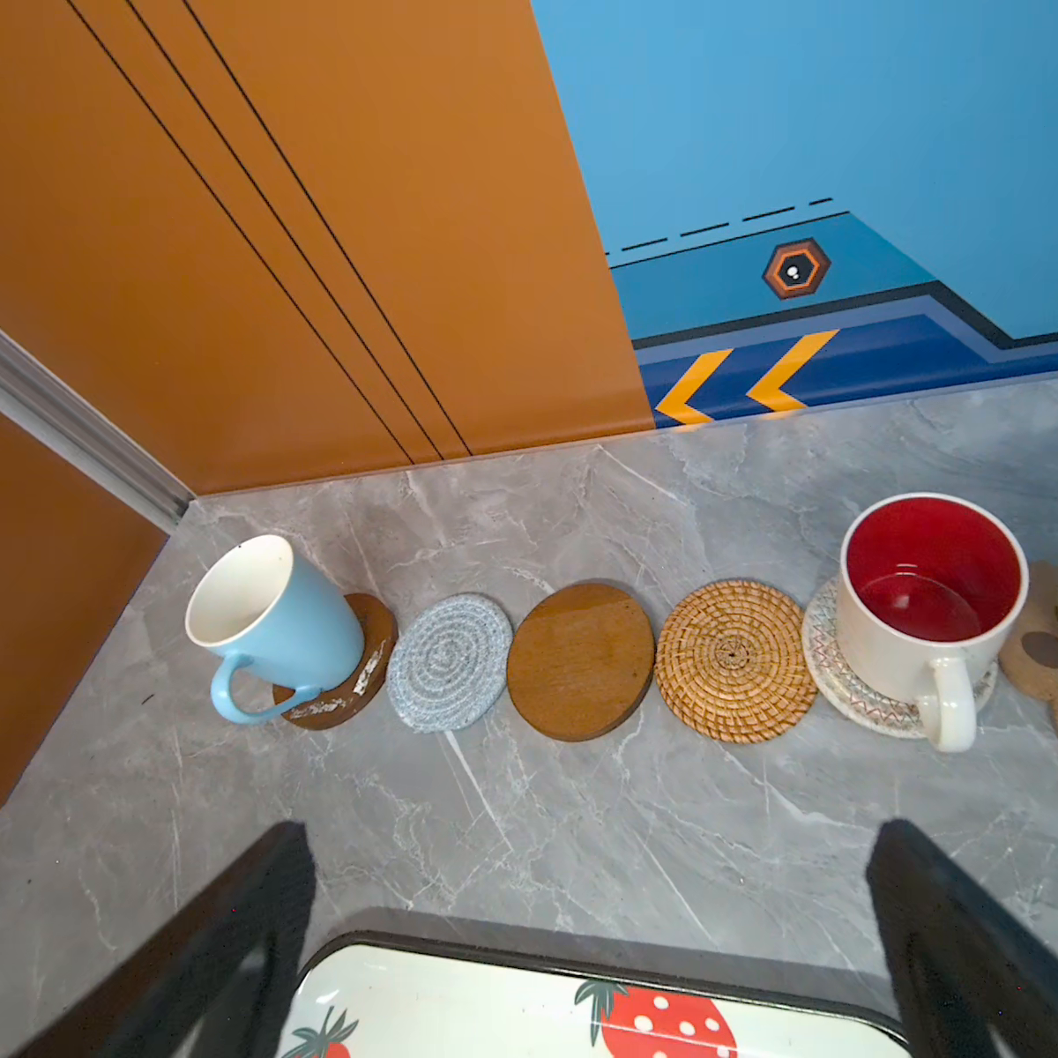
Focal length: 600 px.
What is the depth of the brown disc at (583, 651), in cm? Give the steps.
Physical span ≈ 10.9 cm
Edges: (561, 740), (600, 583)
Span in pixels = √((600 − 561)² + (740 − 583)²) = 162 px
Depth = focal length × physical span ÷ span in pixels = 600 × 10.9 ÷ 162 = 40.4 cm
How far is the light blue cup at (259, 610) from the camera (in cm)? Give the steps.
Physical span ≈ 11.8 cm
Edges: (230, 551), (305, 702)
Span in pixels = √((305 − 230)² + (702 − 551)²) = 169 px
Depth = focal length × physical span ÷ span in pixels = 600 × 11.8 ÷ 169 = 41.9 cm
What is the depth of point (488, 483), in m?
0.573
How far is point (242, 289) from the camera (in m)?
0.509
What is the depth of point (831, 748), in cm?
34.8
